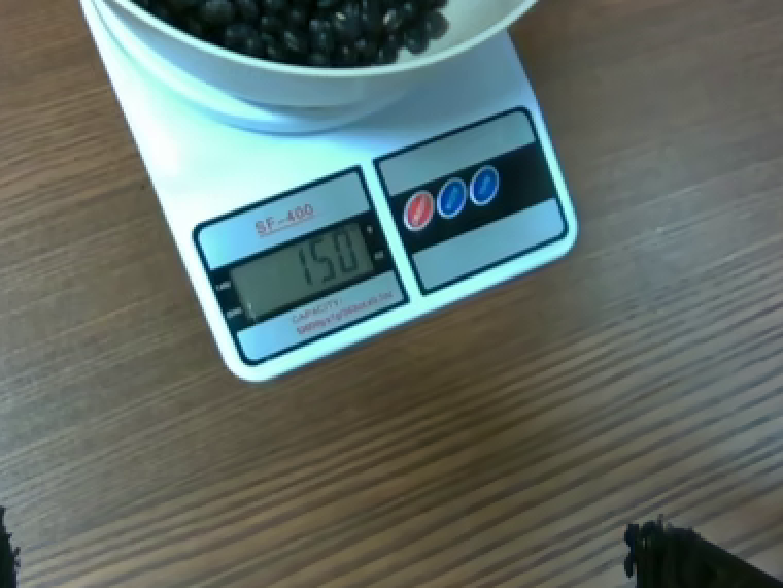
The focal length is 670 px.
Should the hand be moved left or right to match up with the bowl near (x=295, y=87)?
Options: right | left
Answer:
left
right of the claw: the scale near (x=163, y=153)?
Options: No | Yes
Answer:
No
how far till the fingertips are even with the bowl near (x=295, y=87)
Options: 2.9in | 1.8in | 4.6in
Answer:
4.6in
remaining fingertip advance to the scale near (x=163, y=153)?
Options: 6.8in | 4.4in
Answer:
6.8in
